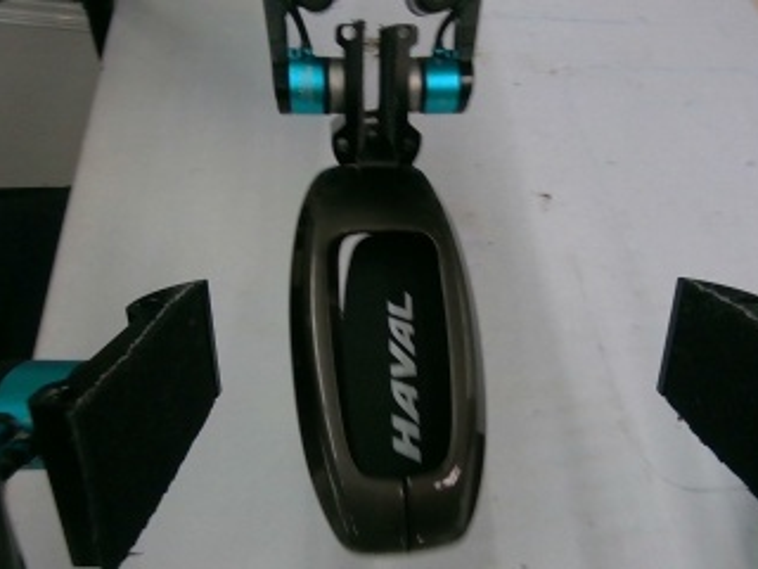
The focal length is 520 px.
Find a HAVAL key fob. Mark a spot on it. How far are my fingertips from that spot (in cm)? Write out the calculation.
Where the fingertips would meet: at (424, 313), depth ≈ 11.2 cm
HAVAL key fob: at (382, 318), depth ≈ 11.7 cm
Forward = object depth - fingertip depth = 11.7 - 11.2 = 0.5 cm
Right of the fingertips ≈ -0.9 cm
Down from the fingertips ≈ 0.1 cm
Distance = sqrt(forward^2 + right^2 + down^2) = sqrt(0.5^2 + (-0.9)^2 + 0.1^2) = 1.0 cm
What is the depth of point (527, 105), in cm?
33.8
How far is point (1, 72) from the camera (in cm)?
104.7
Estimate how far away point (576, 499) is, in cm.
22.1
